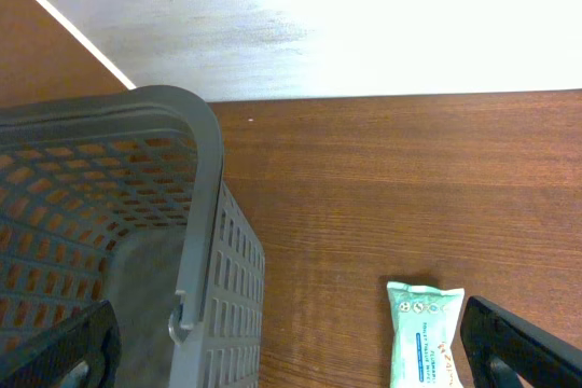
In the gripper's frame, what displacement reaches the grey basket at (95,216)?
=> left by 26.2 cm, down by 15.6 cm, forward by 33.0 cm
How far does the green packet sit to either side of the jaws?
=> right by 15.2 cm
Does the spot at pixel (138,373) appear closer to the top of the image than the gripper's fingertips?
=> no
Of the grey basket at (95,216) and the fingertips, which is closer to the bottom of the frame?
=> the fingertips
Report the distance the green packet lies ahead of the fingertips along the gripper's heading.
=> about 23.0 cm
